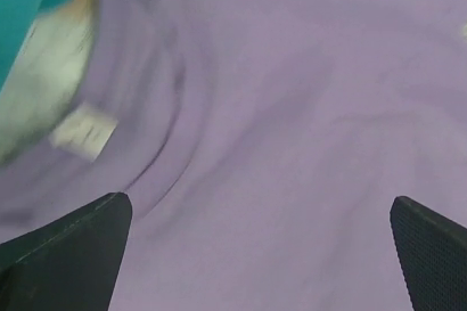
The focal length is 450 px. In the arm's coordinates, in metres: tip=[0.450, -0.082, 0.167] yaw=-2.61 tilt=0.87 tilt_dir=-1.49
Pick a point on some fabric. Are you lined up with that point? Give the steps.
Fabric: at (284, 70)
Going straight down, the gripper lands at: (146, 152)
Gap right in the picture ≈ 0.100 m
Gap up in the picture ≈ 0.055 m
Picture right, in the arm's axes = (cos(yaw), sin(yaw)) = (cos(-2.61), sin(-2.61)) = (-0.862, -0.507)
Picture up, in the arm's axes = (-sin(yaw), cos(yaw)) = (0.507, -0.862)
Move = gap right × picture right + gap up × picture up = 0.100 × (-0.862, -0.507) + 0.055 × (0.507, -0.862) = (-0.058, -0.098) m
Goal = tip + move = (0.450, -0.082) + (-0.058, -0.098) = (0.392, -0.180) m
Distance to move = √((-0.058)² + (-0.098)²) = 0.114 m
Lined up (within 0.02 m)? 0.114 ≥ 0.02, so no
